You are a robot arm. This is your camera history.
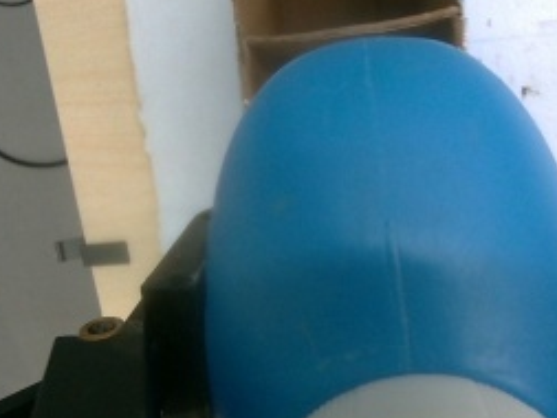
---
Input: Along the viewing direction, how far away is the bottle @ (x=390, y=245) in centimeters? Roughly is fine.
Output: 7 cm
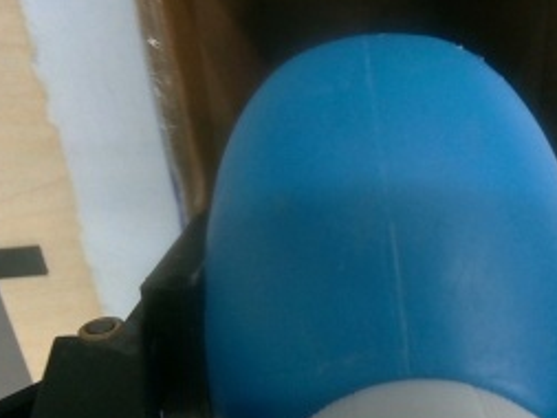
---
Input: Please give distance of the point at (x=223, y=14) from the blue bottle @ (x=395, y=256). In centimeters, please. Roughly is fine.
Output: 12 cm
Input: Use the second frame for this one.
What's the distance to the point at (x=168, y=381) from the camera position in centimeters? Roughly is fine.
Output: 8 cm
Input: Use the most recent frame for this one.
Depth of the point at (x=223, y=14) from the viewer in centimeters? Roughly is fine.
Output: 16 cm
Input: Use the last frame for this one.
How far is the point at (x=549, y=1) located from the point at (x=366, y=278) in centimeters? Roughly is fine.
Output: 10 cm
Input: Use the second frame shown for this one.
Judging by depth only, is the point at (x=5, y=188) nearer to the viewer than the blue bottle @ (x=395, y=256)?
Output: no
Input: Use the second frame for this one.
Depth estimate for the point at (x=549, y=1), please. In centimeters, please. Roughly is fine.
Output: 12 cm
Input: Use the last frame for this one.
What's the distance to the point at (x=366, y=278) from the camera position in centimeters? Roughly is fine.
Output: 7 cm
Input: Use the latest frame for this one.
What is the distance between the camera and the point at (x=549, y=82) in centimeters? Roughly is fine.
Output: 12 cm
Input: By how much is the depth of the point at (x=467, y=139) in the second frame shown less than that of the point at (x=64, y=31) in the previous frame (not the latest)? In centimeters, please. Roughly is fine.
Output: 35 cm
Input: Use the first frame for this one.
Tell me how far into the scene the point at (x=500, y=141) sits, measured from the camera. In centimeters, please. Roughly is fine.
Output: 8 cm
